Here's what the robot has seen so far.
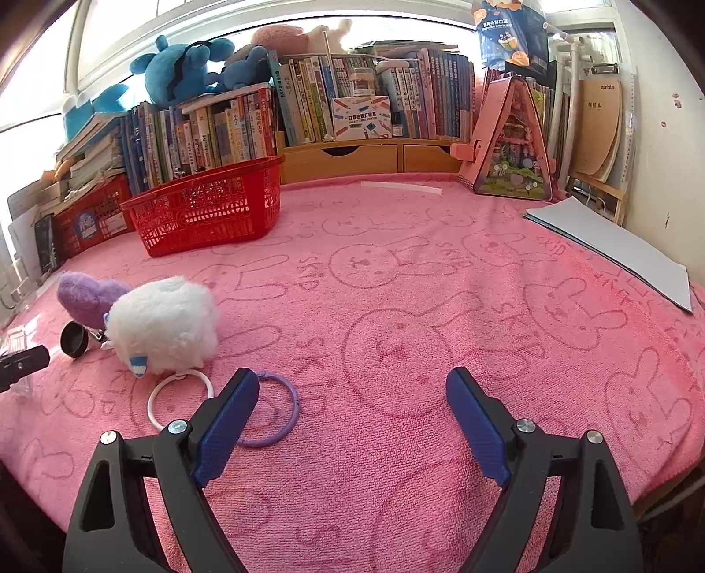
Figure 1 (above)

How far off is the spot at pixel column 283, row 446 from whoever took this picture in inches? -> Roughly 4.0 inches.
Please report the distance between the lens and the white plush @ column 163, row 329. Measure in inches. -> 4.6 inches or so.
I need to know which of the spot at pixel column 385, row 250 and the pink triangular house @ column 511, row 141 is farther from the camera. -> The pink triangular house @ column 511, row 141 is further away.
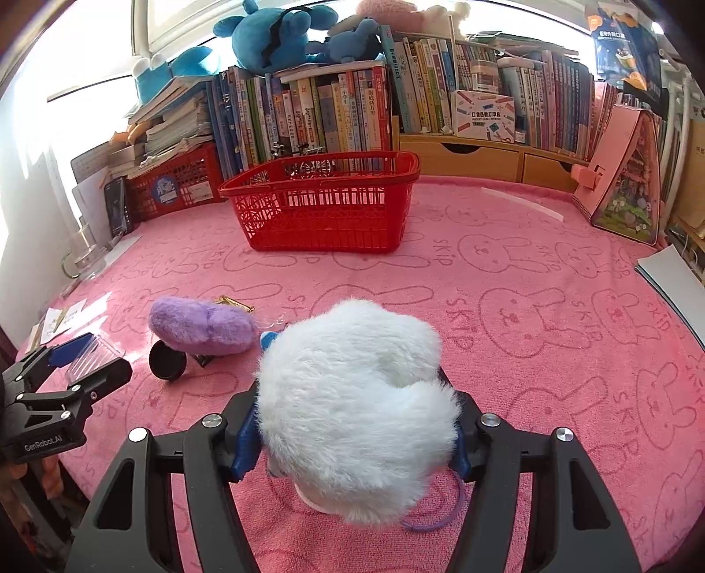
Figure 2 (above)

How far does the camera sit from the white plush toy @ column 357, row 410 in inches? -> 2.8 inches from the camera.
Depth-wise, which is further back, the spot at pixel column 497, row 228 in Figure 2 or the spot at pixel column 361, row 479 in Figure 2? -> The more distant is the spot at pixel column 497, row 228 in Figure 2.
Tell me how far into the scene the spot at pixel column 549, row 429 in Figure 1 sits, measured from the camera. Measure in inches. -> Somewhere near 3.6 inches.
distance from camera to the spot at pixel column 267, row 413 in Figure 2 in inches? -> Approximately 3.1 inches.
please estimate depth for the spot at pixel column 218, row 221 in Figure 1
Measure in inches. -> It's roughly 10.6 inches from the lens.
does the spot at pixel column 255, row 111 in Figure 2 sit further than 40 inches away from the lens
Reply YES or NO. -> NO
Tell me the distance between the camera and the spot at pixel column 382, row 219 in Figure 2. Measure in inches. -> It's about 9.7 inches away.
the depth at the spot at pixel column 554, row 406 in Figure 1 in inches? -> Around 3.9 inches.
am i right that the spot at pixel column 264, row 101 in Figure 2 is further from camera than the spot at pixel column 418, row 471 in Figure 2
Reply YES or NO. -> YES
